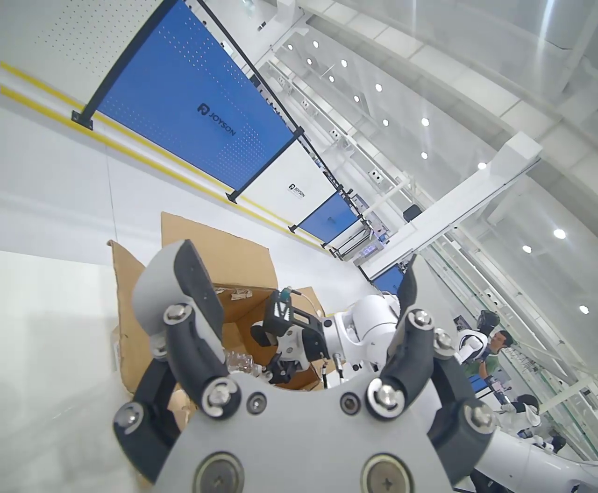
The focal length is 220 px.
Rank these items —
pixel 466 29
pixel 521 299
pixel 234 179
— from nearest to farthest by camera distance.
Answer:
pixel 234 179 < pixel 466 29 < pixel 521 299

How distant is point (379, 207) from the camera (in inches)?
319.24

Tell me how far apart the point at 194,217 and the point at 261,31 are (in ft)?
30.948

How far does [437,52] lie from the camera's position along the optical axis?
666.9 cm

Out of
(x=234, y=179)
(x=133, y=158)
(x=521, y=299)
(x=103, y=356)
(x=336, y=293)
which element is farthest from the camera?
(x=521, y=299)

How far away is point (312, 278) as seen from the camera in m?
3.407

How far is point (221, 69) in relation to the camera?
1655 millimetres

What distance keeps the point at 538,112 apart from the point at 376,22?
621.9cm

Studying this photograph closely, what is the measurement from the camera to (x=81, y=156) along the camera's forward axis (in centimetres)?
127.8

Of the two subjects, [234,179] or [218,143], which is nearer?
[218,143]

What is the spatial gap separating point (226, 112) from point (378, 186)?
702.9 cm

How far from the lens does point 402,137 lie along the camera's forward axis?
8229 millimetres

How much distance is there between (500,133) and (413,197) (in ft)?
9.908

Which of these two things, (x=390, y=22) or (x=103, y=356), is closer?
(x=103, y=356)

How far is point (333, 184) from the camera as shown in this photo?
350.9 cm

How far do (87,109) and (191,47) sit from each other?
84.3 centimetres

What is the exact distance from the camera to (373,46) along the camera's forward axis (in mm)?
7782

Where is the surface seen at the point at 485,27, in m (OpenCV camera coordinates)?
(4.841, -5.893, 5.207)

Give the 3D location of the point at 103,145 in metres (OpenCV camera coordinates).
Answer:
(-1.429, -0.712, 1.489)

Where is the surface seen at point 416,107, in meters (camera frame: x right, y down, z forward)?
(3.924, -4.958, 7.696)

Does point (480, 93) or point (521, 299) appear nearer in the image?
point (480, 93)

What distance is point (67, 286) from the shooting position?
0.350 metres

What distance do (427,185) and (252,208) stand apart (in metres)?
7.036
